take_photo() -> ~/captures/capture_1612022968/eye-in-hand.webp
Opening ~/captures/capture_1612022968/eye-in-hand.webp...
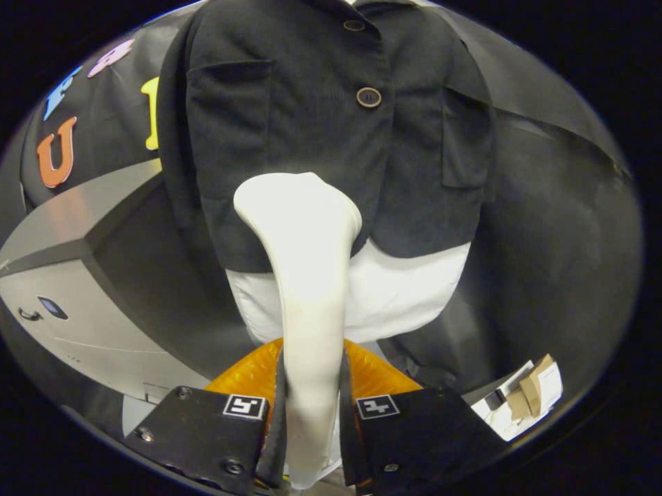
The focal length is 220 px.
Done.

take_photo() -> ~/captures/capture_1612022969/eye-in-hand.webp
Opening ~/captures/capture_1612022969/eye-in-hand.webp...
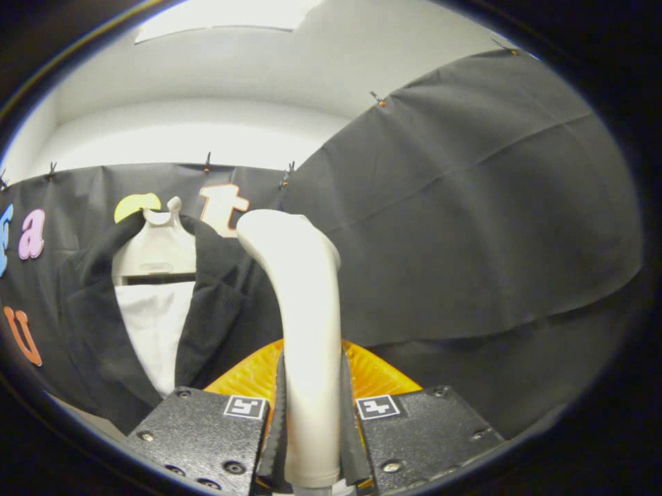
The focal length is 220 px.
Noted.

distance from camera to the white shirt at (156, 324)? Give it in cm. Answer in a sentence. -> Its depth is about 18.6cm.
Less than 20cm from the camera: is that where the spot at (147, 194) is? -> No
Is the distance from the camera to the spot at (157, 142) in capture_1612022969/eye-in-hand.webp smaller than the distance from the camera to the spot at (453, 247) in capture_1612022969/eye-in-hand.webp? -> No
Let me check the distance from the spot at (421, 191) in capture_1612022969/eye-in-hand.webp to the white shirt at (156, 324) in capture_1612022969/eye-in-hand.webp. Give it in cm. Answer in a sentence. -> It's about 52.1cm.
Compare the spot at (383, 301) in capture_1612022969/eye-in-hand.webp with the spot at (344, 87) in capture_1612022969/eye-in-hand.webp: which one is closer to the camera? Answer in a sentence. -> It looks like the spot at (383, 301) in capture_1612022969/eye-in-hand.webp is nearer.
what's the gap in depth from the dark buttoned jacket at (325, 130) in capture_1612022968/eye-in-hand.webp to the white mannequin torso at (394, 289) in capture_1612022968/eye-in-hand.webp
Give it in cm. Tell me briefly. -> Around 8.9cm, I think.
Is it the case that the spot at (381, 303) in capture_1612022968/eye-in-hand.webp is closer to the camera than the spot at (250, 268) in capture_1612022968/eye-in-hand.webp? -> No
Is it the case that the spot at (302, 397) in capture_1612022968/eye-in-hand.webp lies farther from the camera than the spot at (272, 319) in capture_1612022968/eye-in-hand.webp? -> No
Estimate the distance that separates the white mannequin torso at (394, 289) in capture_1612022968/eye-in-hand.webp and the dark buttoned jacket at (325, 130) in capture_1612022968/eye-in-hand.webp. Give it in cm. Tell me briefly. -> Roughly 20.8cm.
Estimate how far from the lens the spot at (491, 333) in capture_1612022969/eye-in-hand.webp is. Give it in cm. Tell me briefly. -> Approximately 30.7cm.
